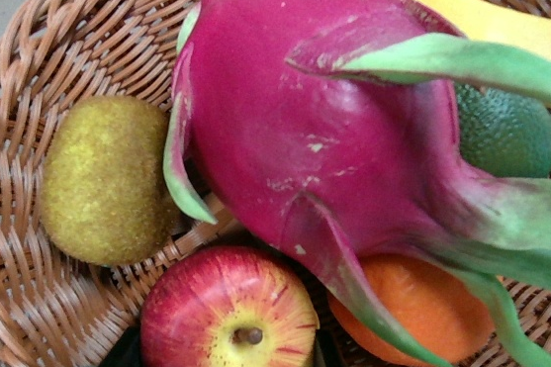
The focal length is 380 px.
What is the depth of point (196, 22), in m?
0.139
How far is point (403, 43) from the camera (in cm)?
10.6
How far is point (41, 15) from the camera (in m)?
0.138
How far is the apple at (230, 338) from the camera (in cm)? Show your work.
Actual size ≈ 6.3 cm
Edge pixels: (141, 338), (314, 338)
Apparent size = 314 − 141 = 173 px
Distance = focal length × actual size ÷ apparent size = 380 × 6.3 ÷ 173 = 13.8 cm
